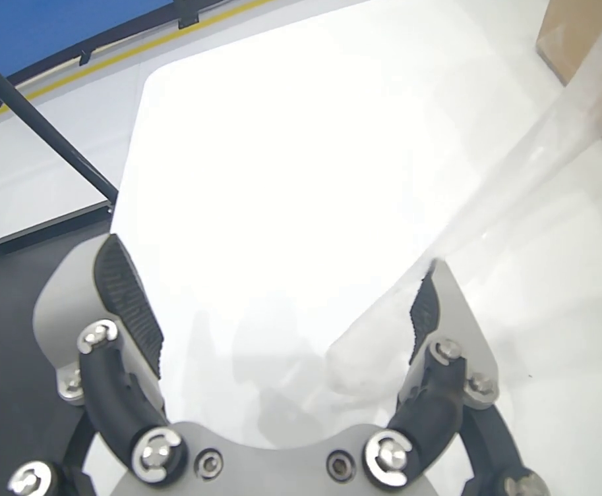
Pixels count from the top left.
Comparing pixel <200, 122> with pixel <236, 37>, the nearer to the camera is pixel <200, 122>.
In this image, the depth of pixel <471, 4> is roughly 318 millimeters.
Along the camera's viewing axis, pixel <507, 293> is 176 millimeters out.
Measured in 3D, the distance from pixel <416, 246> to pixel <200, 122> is 232 millimeters.
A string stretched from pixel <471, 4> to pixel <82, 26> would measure 2283 millimeters.
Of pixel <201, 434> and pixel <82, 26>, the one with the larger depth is pixel <82, 26>.
